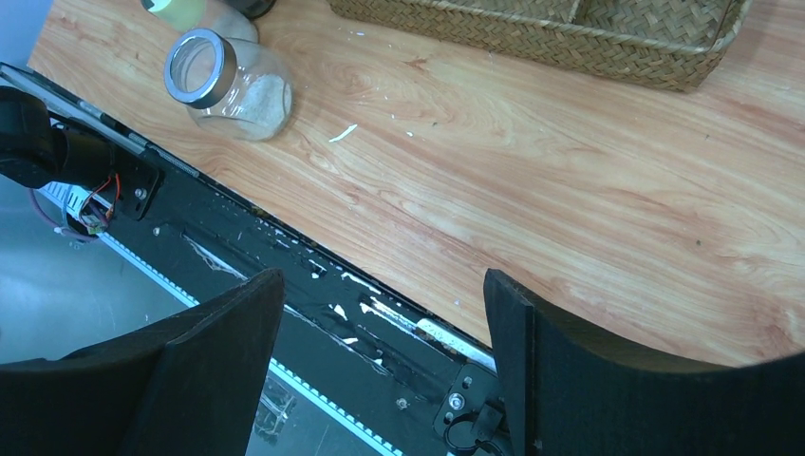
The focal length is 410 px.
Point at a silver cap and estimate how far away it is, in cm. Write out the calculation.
Pixel: (199, 42)
Edges: (183, 103), (217, 34)
Size in the image = sqrt((217 - 183)^2 + (103 - 34)^2) = 77 px
Physical size ≈ 6.6 cm
Depth = focal length * physical size / size in the image = 410 * 6.6 / 77 = 35.1 cm
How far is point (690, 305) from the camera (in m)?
0.302
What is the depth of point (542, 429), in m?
0.090
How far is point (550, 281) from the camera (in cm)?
33.7
